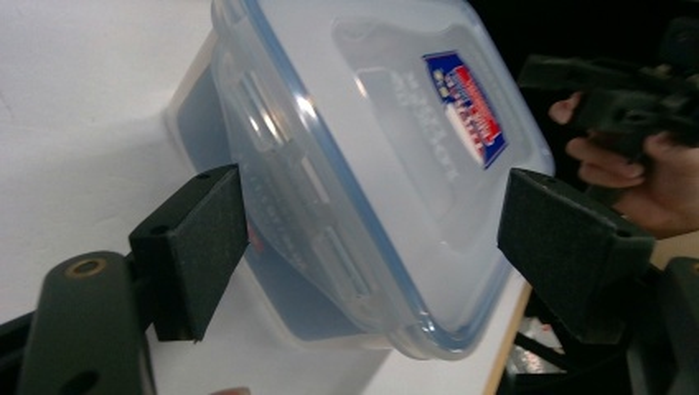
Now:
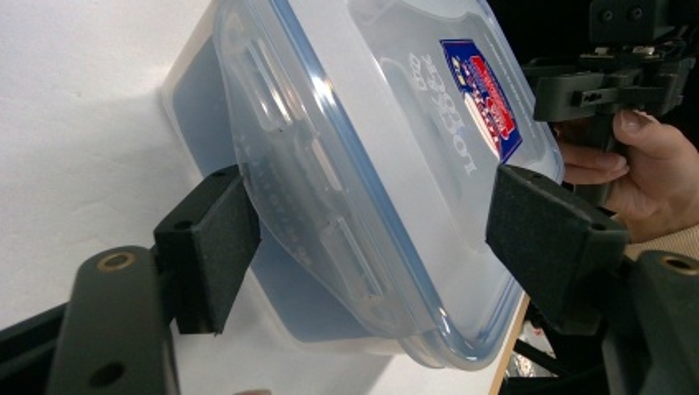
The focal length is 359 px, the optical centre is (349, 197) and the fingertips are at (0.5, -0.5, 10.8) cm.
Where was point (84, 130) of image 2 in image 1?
[98, 152]
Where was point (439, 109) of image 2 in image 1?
[420, 122]
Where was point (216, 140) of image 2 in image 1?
[217, 158]
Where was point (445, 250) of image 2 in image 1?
[427, 253]
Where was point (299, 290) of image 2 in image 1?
[298, 292]
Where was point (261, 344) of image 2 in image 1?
[264, 343]
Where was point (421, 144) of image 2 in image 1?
[401, 155]
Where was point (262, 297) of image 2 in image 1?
[264, 298]
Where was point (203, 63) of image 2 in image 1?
[204, 89]
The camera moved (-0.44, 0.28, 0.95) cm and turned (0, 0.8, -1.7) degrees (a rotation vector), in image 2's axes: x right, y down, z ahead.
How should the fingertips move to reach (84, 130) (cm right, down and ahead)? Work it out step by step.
In image 1: (98, 152)
Lens distortion: small
Without the rotation = (98, 152) rotated by (0, -0.8, 1.7) degrees = (92, 144)
Disparity in y = 144 - 130 = 14 px
Pixels from centre = 144 - 197 = -53 px
Depth = (focal length * move down - pixels from centre * move ahead) / disparity = (359 * 0.28 - (-53) * 0.95) / 14 = (100.52 - (-50.35)) / 14 = 150.87 / 14 = 10.8 cm
Right of the camera = (x - centre x) * depth / focal length = (84 - 349) * 10.8 / 359 = -8.0 cm
Down from the camera = (y - centre y) * depth / focal length = (130 - 197) * 10.8 / 359 = -2.0 cm
From the fingertips = (right, down, depth) - fingertips = (-8.0, -2.0, 10.8) - (0.5, -0.5, 10.8) = (-8.5, -1.5, 0.0) cm
Between the fingers? no
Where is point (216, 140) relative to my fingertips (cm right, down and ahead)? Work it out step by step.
In image 1: (217, 158)
Lens distortion: small
Without the rotation = (217, 158) rotated by (0, -0.8, 1.7) degrees = (213, 154)
Disparity in y = 154 - 140 = 14 px
Pixels from centre = 154 - 197 = -43 px
Depth = (focal length * move down - pixels from centre * move ahead) / disparity = (359 * 0.28 - (-43) * 0.95) / 14 = (100.52 - (-40.85)) / 14 = 141.37 / 14 = 10.1 cm
Right of the camera = (x - centre x) * depth / focal length = (216 - 349) * 10.1 / 359 = -3.7 cm
Down from the camera = (y - centre y) * depth / focal length = (140 - 197) * 10.1 / 359 = -1.6 cm
From the fingertips = (right, down, depth) - fingertips = (-3.7, -1.6, 10.1) - (0.5, -0.5, 10.8) = (-4.2, -1.1, -0.7) cm
Between the fingers? maybe
